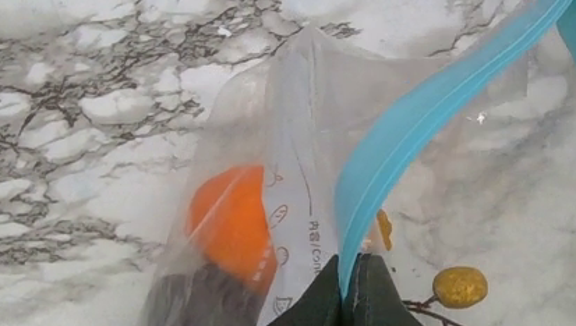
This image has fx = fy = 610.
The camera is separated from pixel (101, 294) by 0.340 m.
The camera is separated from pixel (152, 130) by 0.376 m.
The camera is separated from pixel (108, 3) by 0.401 m.
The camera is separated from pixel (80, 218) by 0.353 m.
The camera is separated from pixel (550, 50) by 0.438 m.
